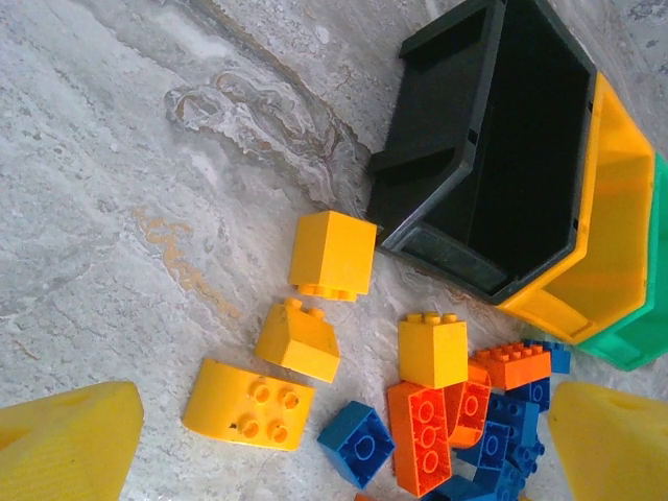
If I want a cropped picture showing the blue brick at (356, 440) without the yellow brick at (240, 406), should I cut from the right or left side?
left
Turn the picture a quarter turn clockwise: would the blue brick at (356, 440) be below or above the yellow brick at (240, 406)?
below
